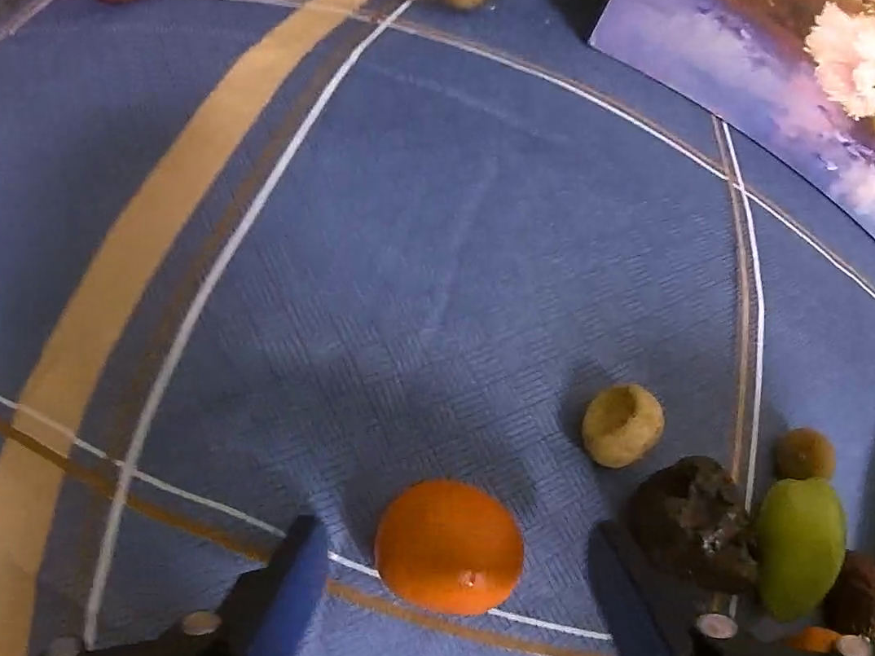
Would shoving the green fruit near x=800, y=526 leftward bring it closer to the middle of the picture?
yes

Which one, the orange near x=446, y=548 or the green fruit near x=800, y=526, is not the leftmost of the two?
the green fruit

